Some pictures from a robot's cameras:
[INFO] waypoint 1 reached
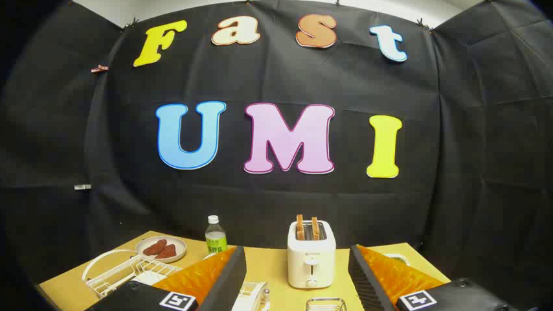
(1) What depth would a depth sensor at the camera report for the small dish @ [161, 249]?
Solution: It's 59.7 centimetres away.
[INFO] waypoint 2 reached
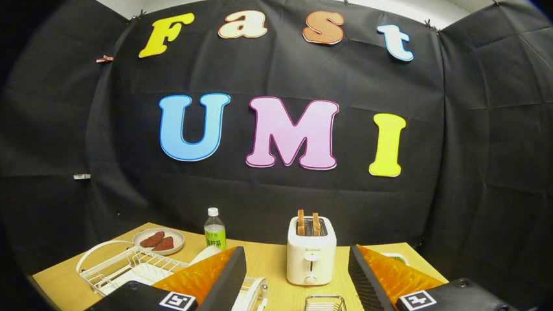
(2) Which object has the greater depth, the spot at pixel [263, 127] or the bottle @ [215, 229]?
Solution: Probably the spot at pixel [263, 127].
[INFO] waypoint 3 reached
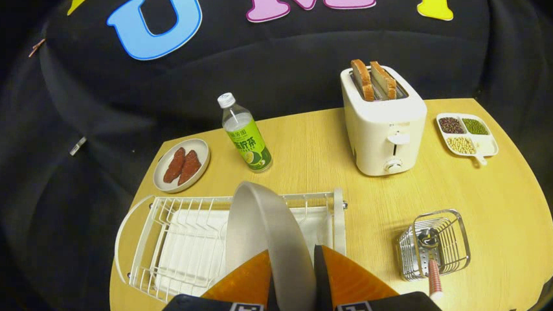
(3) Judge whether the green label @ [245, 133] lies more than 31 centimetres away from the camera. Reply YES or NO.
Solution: YES.
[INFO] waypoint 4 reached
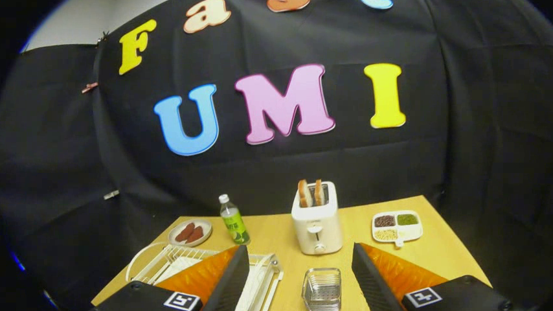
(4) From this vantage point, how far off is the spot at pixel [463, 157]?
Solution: The depth is 68.2 centimetres.
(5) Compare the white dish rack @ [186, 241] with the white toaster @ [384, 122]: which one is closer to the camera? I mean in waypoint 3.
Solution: The white toaster is in front.
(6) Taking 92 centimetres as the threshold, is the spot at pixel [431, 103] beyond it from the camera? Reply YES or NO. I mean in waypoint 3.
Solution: NO.
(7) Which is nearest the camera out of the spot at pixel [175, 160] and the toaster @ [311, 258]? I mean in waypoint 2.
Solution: It's the toaster @ [311, 258].
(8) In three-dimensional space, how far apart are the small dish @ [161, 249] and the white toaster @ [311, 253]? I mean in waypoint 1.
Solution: Best guess: 52.6 centimetres.
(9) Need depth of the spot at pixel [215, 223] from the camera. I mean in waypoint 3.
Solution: Roughly 39.7 centimetres from the viewpoint.
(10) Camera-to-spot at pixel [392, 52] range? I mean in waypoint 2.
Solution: Close to 79.1 centimetres.
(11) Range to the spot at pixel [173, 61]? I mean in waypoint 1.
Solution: I'd say 82.7 centimetres.
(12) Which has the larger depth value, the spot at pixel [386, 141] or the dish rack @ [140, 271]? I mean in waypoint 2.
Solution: It's the spot at pixel [386, 141].
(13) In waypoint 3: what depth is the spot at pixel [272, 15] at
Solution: The spot at pixel [272, 15] sits about 42.1 centimetres away.
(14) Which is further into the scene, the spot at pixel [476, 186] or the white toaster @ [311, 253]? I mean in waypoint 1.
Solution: The spot at pixel [476, 186] is the more distant one.
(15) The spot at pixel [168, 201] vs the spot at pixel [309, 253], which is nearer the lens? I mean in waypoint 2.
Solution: The spot at pixel [309, 253] is in front.
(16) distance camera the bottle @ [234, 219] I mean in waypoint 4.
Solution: I'd estimate 62.2 centimetres.
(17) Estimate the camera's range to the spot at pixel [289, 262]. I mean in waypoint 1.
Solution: Estimated at 46.2 centimetres.
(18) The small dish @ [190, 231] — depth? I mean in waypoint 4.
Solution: Depth: 74.5 centimetres.
